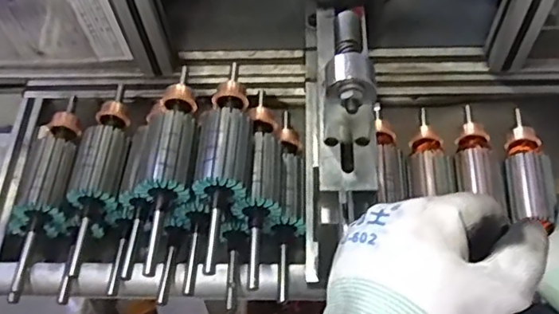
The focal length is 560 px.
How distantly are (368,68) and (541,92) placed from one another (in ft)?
1.46

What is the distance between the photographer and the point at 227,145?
0.54m

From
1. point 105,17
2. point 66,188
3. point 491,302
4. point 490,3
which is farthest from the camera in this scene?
point 490,3

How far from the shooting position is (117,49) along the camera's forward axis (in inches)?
28.22

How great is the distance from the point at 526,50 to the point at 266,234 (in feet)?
1.29

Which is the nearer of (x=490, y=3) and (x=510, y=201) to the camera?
(x=510, y=201)

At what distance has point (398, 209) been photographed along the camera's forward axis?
0.28 meters

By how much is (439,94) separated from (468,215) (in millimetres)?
463

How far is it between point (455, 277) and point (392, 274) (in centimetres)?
2.8

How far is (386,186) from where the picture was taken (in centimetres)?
61.3

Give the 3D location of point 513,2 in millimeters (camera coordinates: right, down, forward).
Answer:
(264, -174, 636)

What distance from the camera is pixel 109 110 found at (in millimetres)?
648

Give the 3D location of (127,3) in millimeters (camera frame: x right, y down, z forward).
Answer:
(-168, -170, 625)

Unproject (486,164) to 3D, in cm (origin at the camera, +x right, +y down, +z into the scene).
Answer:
(22.9, 0.8, 62.5)

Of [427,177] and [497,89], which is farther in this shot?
[497,89]

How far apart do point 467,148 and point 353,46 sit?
0.34 metres

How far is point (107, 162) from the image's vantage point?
0.60 metres

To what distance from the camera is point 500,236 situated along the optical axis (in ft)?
0.93

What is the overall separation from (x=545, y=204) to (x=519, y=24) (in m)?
0.20

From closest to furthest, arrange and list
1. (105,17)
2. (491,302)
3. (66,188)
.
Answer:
(491,302) < (66,188) < (105,17)

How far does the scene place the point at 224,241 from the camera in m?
0.62

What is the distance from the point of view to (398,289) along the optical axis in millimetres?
258

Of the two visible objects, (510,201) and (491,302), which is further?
(510,201)
